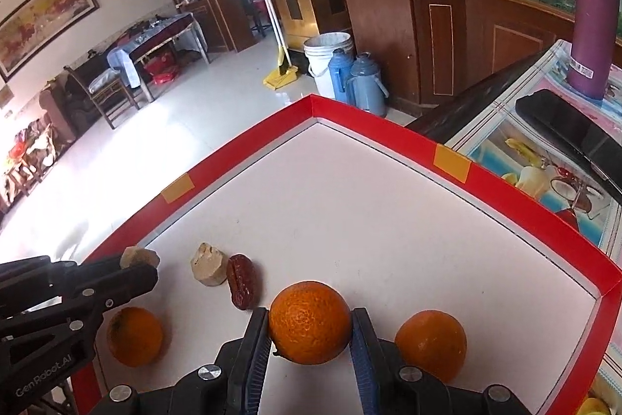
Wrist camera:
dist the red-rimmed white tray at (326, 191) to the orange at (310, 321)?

~112 mm

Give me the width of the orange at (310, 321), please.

~31 mm

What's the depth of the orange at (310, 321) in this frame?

~103 mm

